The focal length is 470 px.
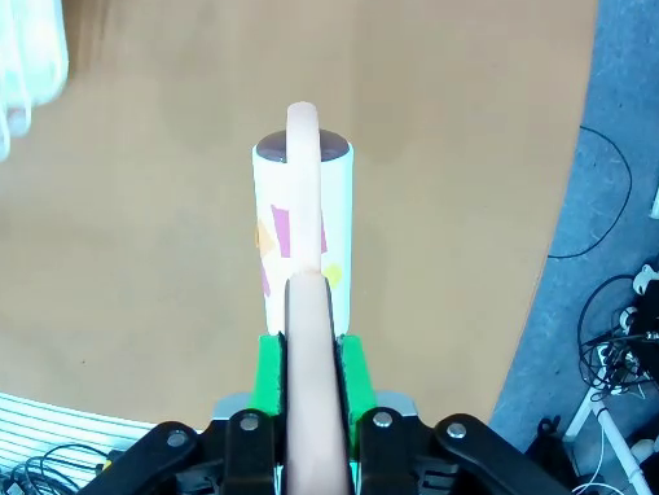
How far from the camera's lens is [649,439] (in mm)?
1549

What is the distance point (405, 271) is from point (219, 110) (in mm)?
201

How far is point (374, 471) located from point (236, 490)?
0.101ft

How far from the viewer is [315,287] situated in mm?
172

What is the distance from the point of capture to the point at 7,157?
13.90 inches

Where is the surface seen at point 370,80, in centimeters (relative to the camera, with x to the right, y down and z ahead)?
(3.1, -12.3, 33.2)

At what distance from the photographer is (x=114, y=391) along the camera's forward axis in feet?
1.500

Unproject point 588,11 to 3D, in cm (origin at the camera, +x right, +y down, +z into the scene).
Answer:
(20.7, -19.0, 30.1)

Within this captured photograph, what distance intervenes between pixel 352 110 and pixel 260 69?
0.247 feet

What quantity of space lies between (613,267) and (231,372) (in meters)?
1.311

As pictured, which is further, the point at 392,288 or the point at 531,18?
the point at 392,288

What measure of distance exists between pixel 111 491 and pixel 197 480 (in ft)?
0.073

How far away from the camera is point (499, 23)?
0.311 m

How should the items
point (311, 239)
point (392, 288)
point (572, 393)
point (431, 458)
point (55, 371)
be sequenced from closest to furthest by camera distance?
1. point (431, 458)
2. point (311, 239)
3. point (392, 288)
4. point (55, 371)
5. point (572, 393)

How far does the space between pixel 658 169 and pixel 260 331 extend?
133.5cm

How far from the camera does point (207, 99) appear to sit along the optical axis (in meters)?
0.338

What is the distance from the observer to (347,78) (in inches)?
13.03

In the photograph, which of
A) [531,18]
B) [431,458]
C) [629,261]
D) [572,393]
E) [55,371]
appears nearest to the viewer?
[431,458]

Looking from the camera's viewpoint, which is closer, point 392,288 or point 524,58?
point 524,58

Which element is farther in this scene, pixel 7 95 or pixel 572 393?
pixel 572 393

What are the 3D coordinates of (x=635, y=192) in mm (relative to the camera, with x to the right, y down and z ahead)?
(920, -170, 1197)

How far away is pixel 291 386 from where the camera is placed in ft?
0.436

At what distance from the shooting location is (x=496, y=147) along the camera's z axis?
13.76 inches
